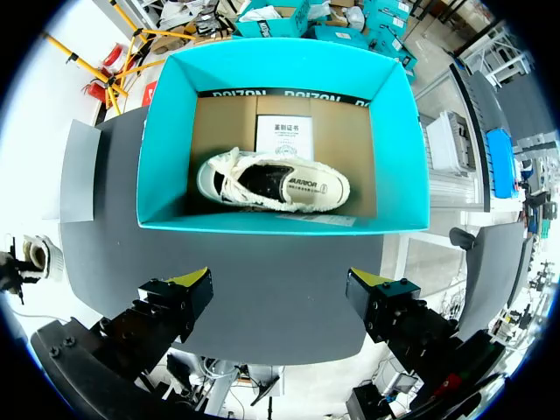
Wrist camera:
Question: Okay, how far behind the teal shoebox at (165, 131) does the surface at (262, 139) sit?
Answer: 10.7 centimetres

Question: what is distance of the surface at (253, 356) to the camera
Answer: 35.3 centimetres

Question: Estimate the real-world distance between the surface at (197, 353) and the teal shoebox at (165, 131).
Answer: 53.9 centimetres

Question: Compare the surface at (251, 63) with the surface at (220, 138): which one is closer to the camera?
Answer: The surface at (251, 63)

